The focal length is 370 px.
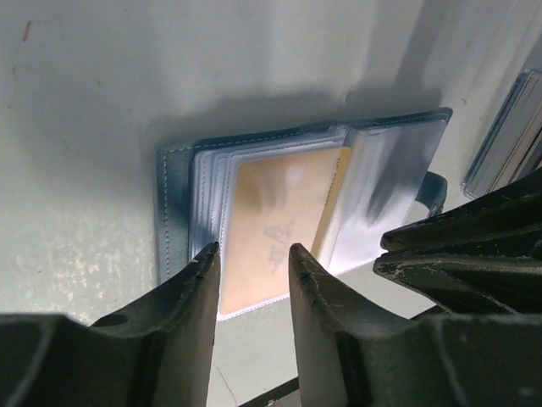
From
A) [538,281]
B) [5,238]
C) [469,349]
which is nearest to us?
[469,349]

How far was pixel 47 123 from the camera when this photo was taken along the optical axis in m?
0.100

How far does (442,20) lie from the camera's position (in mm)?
164

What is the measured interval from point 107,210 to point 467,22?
0.590 feet

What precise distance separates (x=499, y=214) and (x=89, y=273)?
0.562 feet

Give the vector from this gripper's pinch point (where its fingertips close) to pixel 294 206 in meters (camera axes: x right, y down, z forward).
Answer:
(0.017, -0.018, 0.013)

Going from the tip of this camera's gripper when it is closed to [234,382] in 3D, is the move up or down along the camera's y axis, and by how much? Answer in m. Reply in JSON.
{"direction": "down", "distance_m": 0.108}

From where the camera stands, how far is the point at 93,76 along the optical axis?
0.100 m

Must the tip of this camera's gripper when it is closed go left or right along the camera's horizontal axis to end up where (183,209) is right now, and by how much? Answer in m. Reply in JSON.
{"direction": "left", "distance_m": 0.027}

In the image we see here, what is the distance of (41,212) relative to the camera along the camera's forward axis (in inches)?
4.48

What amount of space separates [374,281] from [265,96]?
0.199 meters

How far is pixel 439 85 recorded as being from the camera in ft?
0.619

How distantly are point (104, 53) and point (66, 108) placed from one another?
1.9 centimetres

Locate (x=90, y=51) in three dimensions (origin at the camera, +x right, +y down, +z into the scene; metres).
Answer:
(-0.049, -0.041, 0.096)

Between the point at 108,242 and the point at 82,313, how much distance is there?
1.45 inches

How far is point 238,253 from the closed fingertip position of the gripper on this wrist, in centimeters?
1.2

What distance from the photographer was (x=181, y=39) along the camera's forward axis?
108 millimetres

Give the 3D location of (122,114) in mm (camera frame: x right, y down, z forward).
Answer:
(-46, -28, 111)

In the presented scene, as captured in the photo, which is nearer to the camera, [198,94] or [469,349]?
[469,349]

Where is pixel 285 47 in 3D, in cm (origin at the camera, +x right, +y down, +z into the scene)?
(0.5, -5.5, 12.9)

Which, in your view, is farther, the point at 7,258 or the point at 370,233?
the point at 370,233

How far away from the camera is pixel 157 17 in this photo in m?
0.101

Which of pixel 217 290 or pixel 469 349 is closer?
pixel 469 349

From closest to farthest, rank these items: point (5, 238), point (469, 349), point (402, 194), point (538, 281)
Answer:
point (469, 349), point (5, 238), point (538, 281), point (402, 194)

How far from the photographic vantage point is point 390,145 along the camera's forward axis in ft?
0.576

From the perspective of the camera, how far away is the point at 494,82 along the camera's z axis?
216mm

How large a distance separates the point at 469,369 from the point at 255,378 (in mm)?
268
